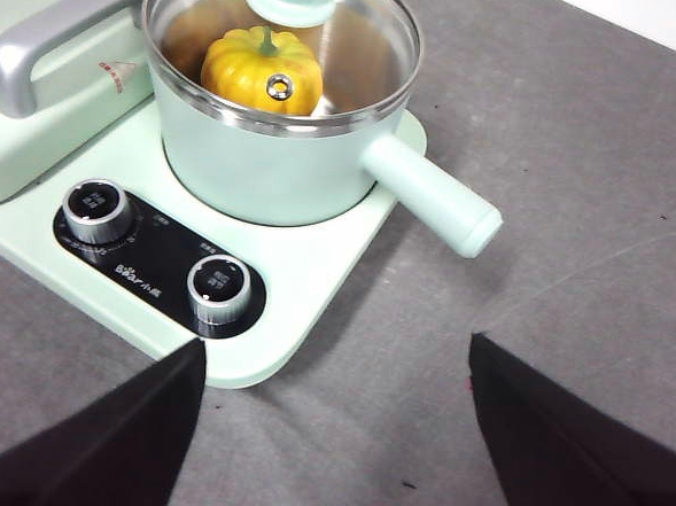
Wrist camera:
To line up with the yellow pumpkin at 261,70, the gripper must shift left.
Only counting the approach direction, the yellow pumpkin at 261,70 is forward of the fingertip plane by 23.8 centimeters.
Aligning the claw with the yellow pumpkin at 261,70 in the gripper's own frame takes 4.8 centimeters left and 4.7 centimeters up.
